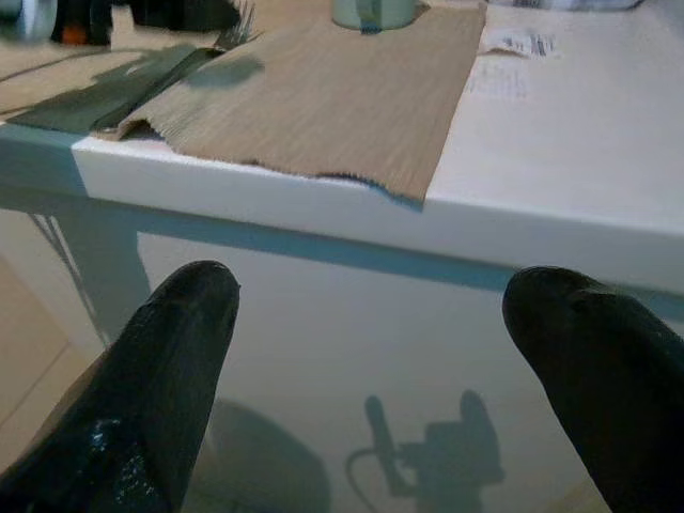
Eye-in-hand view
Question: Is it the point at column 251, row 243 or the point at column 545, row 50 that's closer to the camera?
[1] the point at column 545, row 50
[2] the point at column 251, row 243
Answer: [2]

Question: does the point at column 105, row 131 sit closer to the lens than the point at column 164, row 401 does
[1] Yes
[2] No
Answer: [2]

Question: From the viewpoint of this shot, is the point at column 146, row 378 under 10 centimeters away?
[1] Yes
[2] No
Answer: [1]

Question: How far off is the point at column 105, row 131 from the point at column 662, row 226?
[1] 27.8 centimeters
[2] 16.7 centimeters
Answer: [1]

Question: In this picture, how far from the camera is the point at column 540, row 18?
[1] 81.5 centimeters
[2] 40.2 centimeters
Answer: [2]

